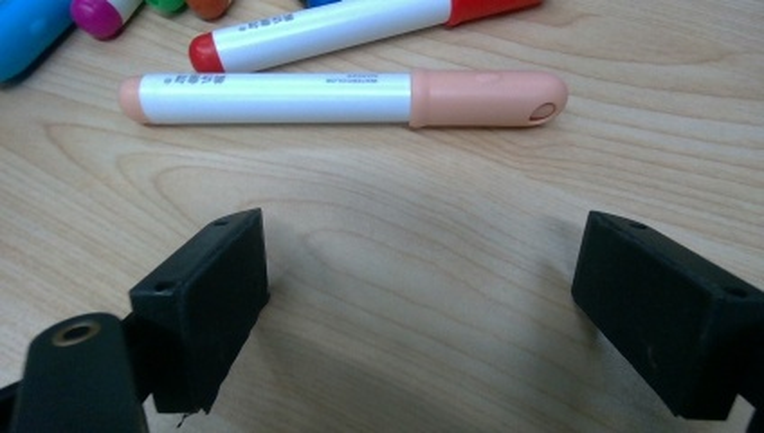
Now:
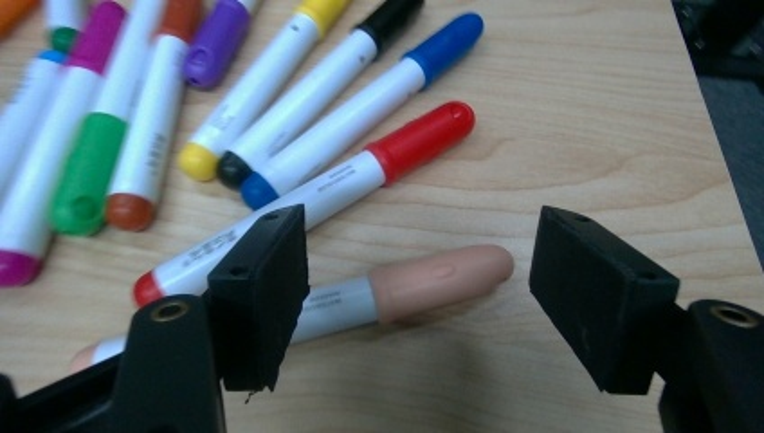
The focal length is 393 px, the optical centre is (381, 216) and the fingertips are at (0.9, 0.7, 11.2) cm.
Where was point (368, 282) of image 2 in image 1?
[409, 76]
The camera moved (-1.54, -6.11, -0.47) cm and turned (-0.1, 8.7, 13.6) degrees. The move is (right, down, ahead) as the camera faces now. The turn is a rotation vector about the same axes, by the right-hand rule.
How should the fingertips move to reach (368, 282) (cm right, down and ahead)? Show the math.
In image 1: (409, 76)
Lens distortion: small
With the camera's turn undone = (409, 76) rotated by (0.1, -8.7, -13.6) degrees = (316, 79)
Shift in y = 79 - 282 = -203 px
Pixels from centre = 79 - 216 = -137 px
Depth = (focal length * move down - pixels from centre * move ahead) / shift = (393 * (-6.11) - (-137) * (-0.47)) / (-203) = (-2401.23 - 64.39) / (-203) = -2465.62 / (-203) = 12.1 cm
Right of the camera = (x - centre x) * depth / focal length = (368 - 381) * 12.1 / 393 = -0.4 cm
Down from the camera = (y - centre y) * depth / focal length = (282 - 216) * 12.1 / 393 = 2.0 cm
Offset = (right, down, depth) - fingertips = (-0.4, 2.0, 12.1) - (0.9, 0.7, 11.2) = (-1.3, 1.3, 0.9) cm
Between the fingers? maybe
